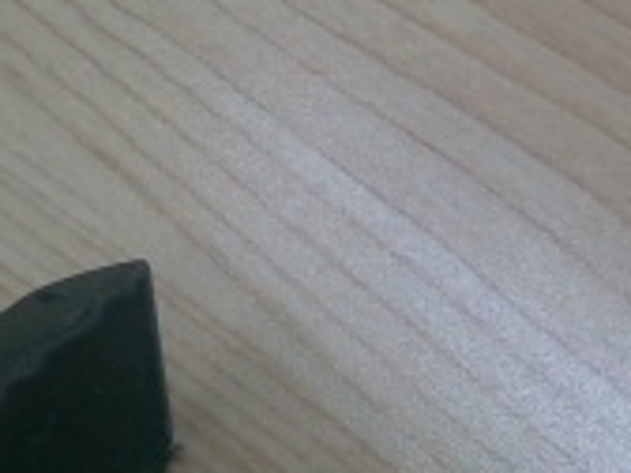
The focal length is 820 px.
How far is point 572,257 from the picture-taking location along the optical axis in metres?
0.104

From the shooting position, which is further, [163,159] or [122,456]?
[163,159]

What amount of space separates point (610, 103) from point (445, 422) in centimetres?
5.2

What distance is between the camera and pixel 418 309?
0.345 feet

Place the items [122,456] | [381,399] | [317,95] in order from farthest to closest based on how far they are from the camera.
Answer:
[317,95]
[381,399]
[122,456]

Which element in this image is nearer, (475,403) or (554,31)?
(475,403)

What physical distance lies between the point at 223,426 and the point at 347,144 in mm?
42

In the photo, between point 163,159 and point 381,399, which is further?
point 163,159

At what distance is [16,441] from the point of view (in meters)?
0.067

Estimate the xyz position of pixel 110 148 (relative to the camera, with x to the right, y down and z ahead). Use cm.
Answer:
(-2.8, -1.3, 12.6)

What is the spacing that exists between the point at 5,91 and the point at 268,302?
55 mm

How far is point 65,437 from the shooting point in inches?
2.87

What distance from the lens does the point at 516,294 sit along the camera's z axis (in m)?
0.103

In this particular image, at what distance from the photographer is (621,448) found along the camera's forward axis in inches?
3.63

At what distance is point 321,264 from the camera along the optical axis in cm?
11.1

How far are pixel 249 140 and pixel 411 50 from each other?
2.7 centimetres

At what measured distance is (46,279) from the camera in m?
0.117

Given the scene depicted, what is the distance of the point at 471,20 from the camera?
0.124m

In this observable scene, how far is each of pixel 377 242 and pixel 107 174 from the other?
40 millimetres

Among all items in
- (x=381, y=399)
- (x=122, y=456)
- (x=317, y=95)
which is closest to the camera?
(x=122, y=456)

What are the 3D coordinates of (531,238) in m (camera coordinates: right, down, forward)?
(0.029, 0.000, 0.106)

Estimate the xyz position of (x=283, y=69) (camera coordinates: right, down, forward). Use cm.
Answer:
(-0.4, -2.5, 12.6)

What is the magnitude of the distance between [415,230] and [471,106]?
0.021 metres
